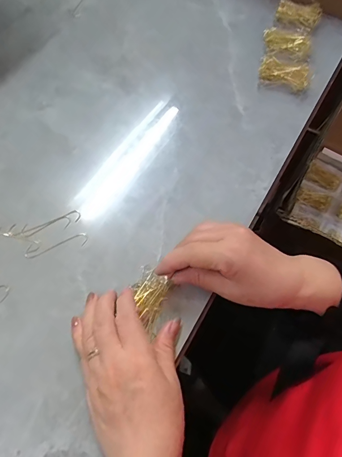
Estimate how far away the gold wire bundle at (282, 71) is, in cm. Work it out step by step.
Edge pixels: (259, 68), (310, 80)
True size ≈ 7.4 cm
Size in pixels = √((310 - 259)² + (80 - 68)²) = 52 px
Focal length ≈ 350 px
Depth = focal length · true size / size in pixels = 350 · 7.4 / 52 = 49.8 cm
